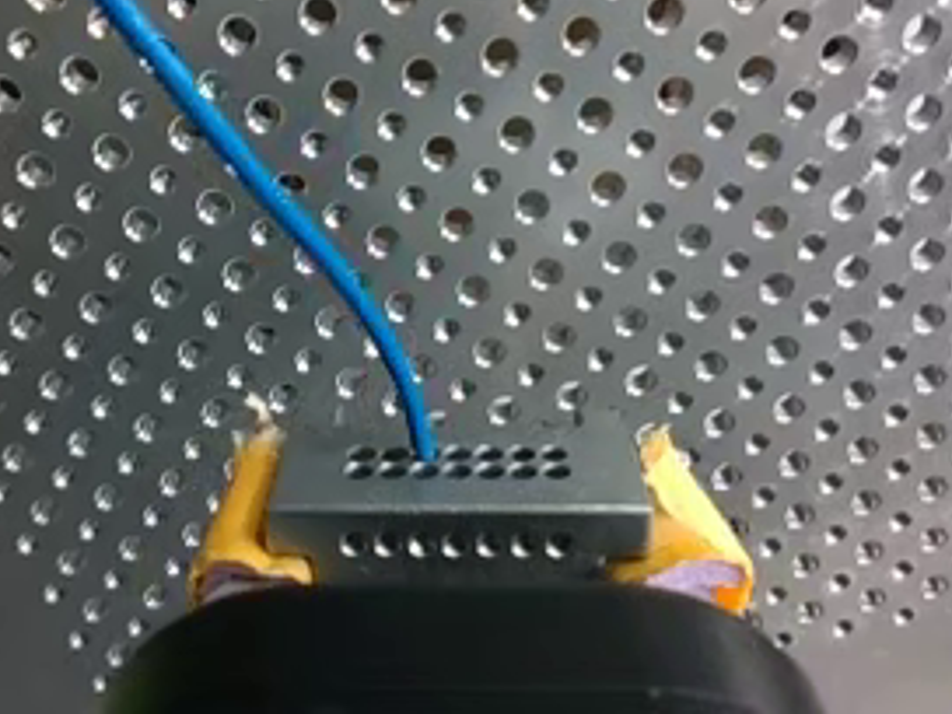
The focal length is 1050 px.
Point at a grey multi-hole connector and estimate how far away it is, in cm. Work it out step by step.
Position in the image: (526, 512)
Opposite edges: (269, 515), (647, 493)
Apparent span = √((647 - 269)² + (515 - 493)²) = 379 px
Actual span ≈ 4.0 cm
Depth = focal length × actual span / apparent span = 1050 × 4.0 / 379 = 11.1 cm
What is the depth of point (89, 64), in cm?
25.9
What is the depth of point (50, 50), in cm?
25.3
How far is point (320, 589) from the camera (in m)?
0.08
